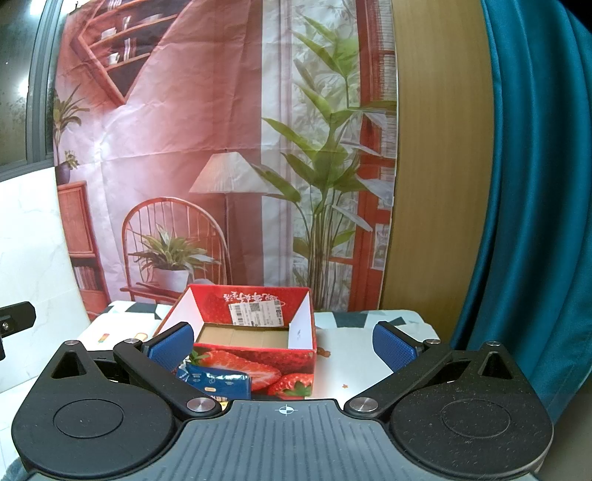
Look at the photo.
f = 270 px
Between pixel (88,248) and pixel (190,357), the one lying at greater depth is pixel (88,248).
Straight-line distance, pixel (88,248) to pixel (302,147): 0.90m.
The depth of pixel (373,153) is 0.73m.
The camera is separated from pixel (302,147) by 0.74m.
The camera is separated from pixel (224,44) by 0.63m.
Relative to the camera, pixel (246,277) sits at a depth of 0.91m.
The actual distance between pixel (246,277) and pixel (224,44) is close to 0.76m.
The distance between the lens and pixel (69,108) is 0.70m.
